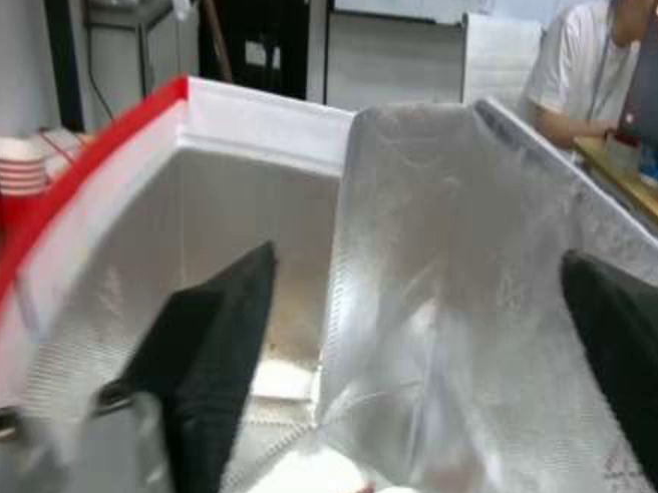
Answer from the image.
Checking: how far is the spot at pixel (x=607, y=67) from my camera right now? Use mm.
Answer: Roughly 1438 millimeters.
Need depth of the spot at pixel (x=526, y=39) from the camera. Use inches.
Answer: Roughly 71.3 inches.
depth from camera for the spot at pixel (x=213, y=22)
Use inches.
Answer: Roughly 95.5 inches.
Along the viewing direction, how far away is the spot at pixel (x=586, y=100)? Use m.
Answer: Roughly 1.474 meters.
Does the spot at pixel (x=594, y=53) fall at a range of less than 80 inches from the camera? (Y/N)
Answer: Y.
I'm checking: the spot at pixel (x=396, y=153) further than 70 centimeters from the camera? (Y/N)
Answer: N.
